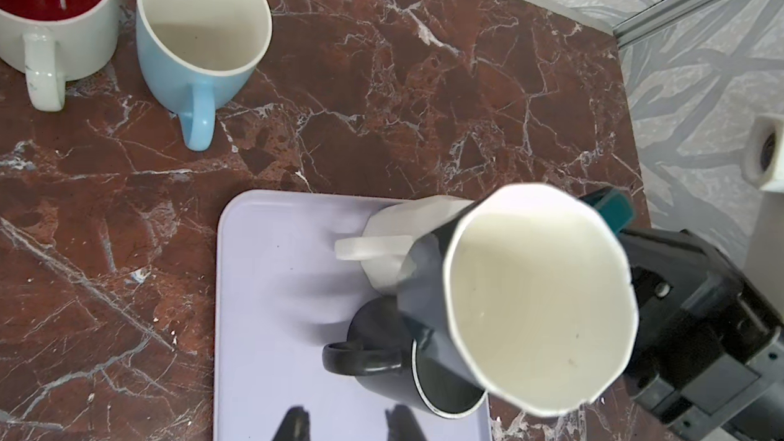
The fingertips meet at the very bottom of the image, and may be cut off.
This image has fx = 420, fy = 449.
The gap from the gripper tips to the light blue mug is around 30.5 cm.
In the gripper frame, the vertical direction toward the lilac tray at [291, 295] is down.
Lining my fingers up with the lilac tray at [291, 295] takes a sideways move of 4.6 cm to the left.
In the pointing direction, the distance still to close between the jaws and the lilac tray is 22.3 cm.
